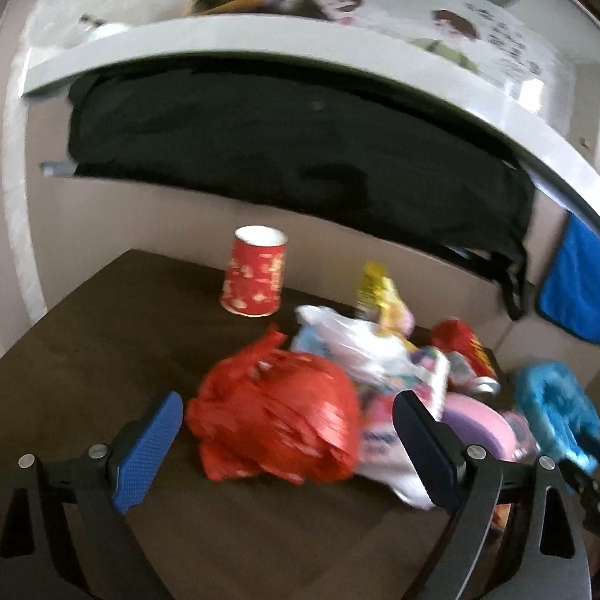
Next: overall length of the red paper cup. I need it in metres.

Roughly 0.099 meters

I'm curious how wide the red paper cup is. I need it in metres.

Roughly 0.059 meters

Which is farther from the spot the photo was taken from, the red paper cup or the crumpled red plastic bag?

The red paper cup

